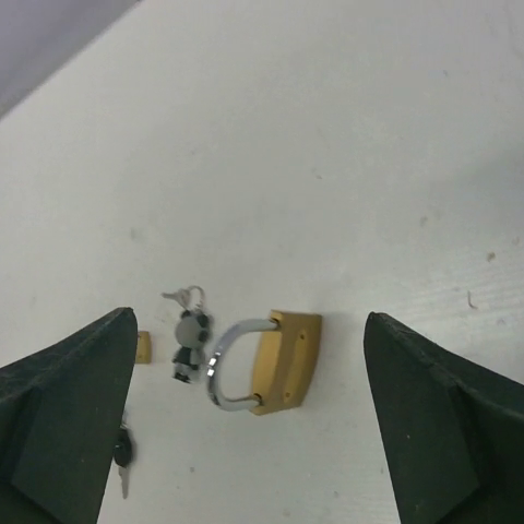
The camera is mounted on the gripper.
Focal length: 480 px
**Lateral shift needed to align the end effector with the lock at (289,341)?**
0.9 inches right, more or less.

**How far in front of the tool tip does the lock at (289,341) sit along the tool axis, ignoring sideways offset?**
About 2.9 inches.

